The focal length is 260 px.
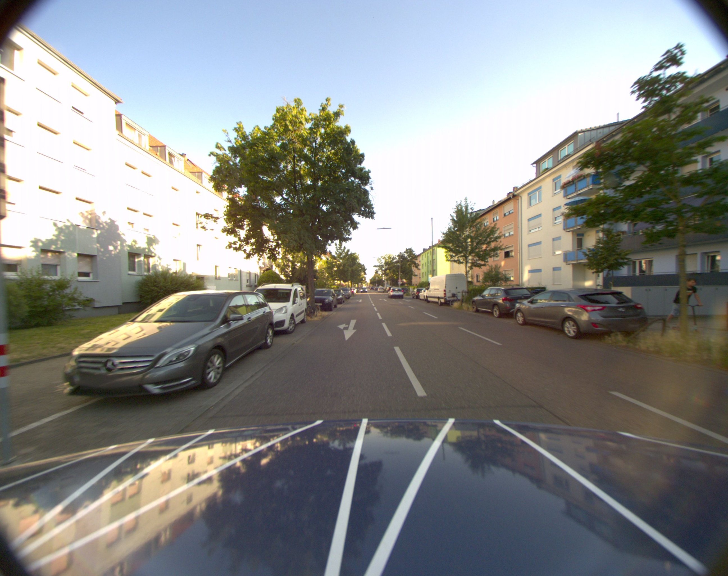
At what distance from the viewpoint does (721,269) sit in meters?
13.9

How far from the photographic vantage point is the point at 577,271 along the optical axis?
2252cm

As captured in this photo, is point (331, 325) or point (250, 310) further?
point (331, 325)

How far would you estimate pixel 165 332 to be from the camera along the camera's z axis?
4183 mm

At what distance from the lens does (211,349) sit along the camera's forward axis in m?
4.13

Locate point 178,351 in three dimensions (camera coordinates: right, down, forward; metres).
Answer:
(-2.71, 0.87, 3.72)

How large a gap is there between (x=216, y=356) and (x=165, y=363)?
2.83 ft

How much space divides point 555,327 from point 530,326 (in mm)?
1894

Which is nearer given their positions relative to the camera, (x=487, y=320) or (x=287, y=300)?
(x=287, y=300)

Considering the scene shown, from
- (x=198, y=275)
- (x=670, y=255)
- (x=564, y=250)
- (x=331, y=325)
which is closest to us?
(x=331, y=325)

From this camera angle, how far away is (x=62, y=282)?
39.5 feet

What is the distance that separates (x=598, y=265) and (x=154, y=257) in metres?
28.3

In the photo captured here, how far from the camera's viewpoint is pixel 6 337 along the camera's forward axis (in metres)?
7.99

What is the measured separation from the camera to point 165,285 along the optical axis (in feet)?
51.0

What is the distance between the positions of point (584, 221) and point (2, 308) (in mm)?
17223

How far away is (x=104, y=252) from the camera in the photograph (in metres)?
13.7

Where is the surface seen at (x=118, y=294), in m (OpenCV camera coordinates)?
(-13.99, 0.19, 14.50)

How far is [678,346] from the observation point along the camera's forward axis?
224 inches

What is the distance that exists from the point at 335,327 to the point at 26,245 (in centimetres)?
1325

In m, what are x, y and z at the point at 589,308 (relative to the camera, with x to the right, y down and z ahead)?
(6.29, 0.50, 7.18)

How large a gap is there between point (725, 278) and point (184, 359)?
22.8m

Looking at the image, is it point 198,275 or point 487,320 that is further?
point 198,275

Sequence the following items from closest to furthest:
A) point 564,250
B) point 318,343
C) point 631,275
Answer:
1. point 318,343
2. point 631,275
3. point 564,250
